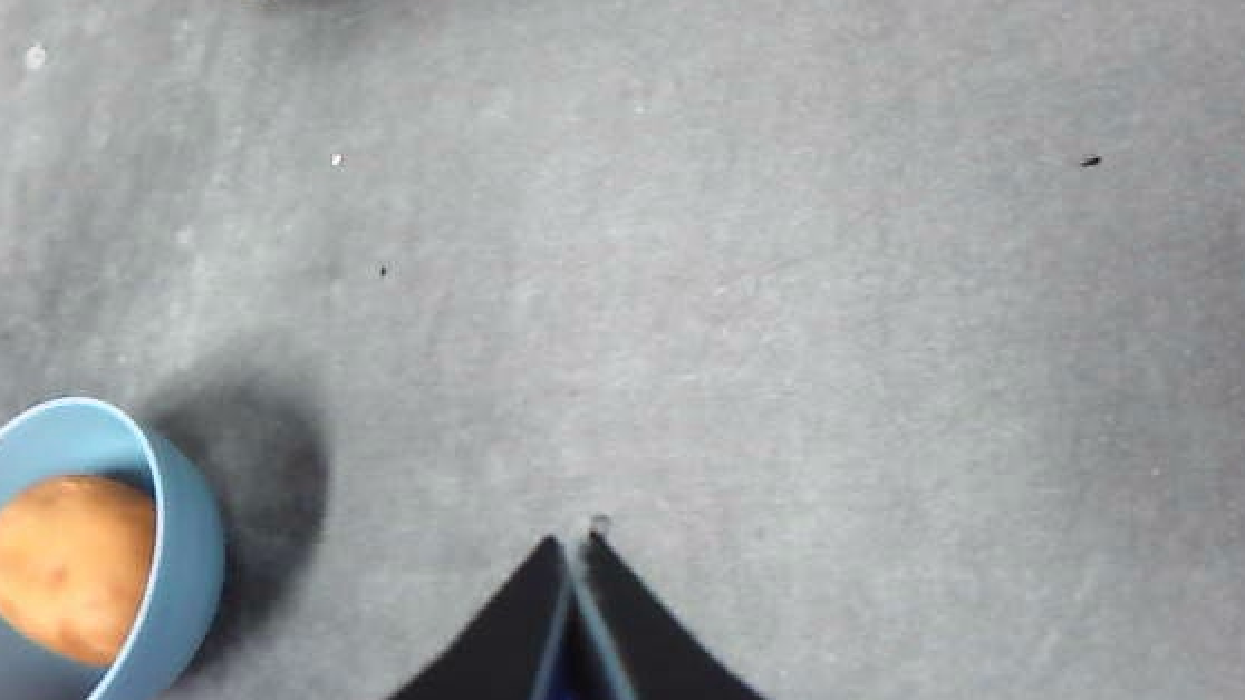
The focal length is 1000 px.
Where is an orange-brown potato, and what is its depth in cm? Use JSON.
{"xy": [68, 547], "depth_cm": 33.6}
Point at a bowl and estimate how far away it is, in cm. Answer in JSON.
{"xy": [5, 696], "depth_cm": 35.4}
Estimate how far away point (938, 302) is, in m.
0.297
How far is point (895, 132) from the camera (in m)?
0.321
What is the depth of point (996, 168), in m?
0.303
